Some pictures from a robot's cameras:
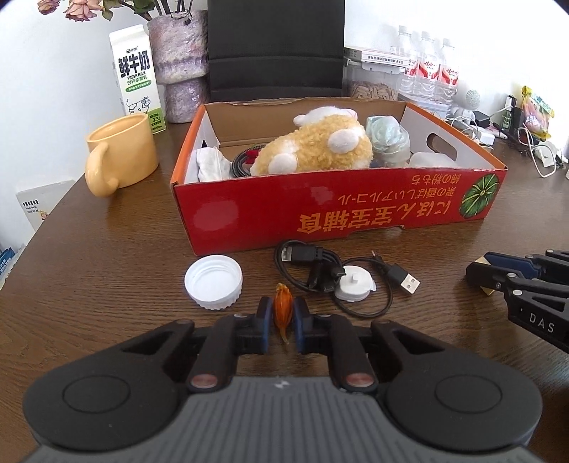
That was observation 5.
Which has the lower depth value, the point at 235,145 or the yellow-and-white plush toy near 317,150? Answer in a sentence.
That's the yellow-and-white plush toy near 317,150.
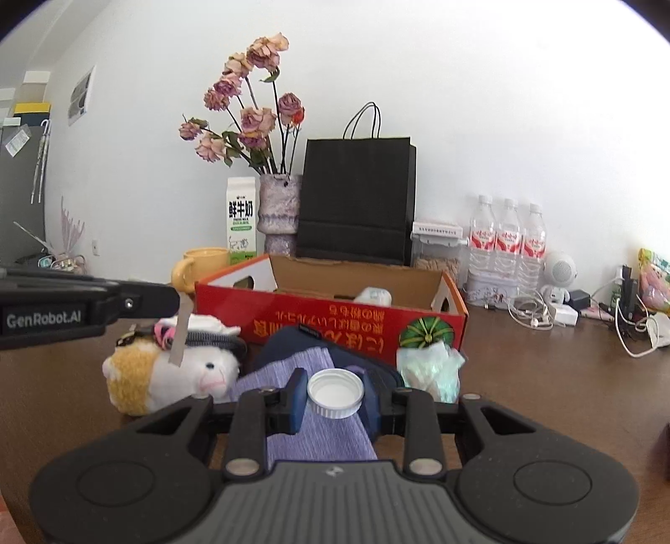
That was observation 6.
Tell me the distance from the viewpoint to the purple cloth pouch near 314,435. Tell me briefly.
Around 0.208 m.
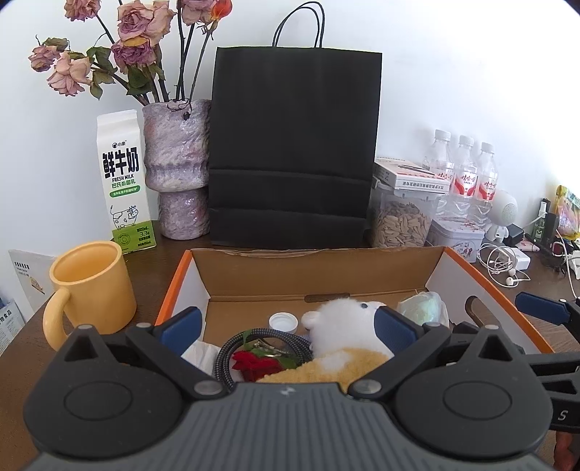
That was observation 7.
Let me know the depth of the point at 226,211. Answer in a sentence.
The camera is 0.434 m from the point at 226,211.
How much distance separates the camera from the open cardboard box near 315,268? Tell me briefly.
0.313 m or so.
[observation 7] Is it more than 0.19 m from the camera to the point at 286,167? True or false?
true
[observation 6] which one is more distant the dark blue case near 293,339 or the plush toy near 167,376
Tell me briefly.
The dark blue case, I'd say.
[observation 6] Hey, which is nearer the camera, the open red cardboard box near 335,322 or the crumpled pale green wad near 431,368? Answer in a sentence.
The crumpled pale green wad is nearer the lens.
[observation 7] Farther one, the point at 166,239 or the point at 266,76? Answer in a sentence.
The point at 166,239 is deeper.
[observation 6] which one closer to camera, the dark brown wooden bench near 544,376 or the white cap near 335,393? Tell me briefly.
The white cap, I think.
